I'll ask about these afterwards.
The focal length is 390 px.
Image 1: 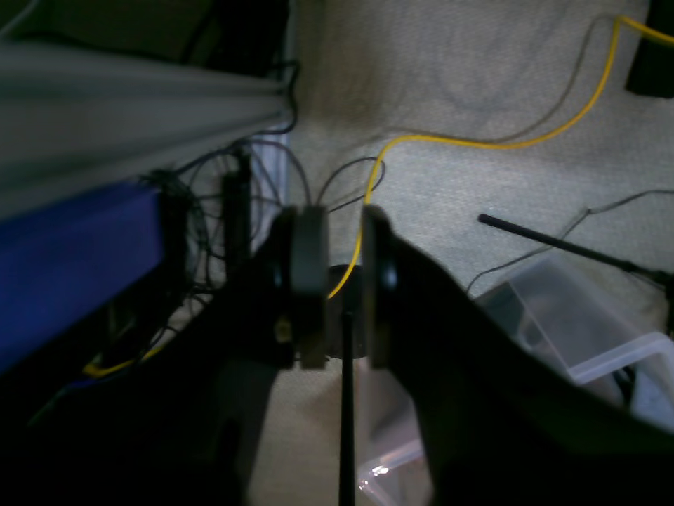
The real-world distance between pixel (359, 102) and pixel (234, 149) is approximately 8.7 inches.
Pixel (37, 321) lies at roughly 5.7 inches from the camera.
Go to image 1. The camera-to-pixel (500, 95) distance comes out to 24.8 inches.
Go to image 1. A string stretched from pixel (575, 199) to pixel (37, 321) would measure 30.9 inches.
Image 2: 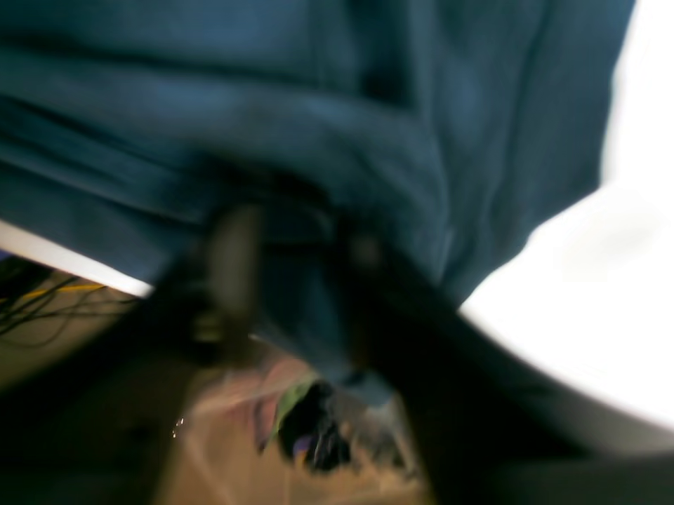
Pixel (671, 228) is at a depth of 5.9 inches.
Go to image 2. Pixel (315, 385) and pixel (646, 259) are 26.3 inches apart.
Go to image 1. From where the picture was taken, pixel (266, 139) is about 24.8 inches away.
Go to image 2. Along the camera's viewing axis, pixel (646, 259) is 6.1 inches out.
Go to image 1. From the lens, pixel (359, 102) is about 25.3 inches away.
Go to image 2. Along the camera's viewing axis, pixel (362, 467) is 30.5 inches out.
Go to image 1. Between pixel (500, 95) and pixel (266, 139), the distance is 15.5 inches.
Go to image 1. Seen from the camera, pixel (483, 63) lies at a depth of 24.1 inches.
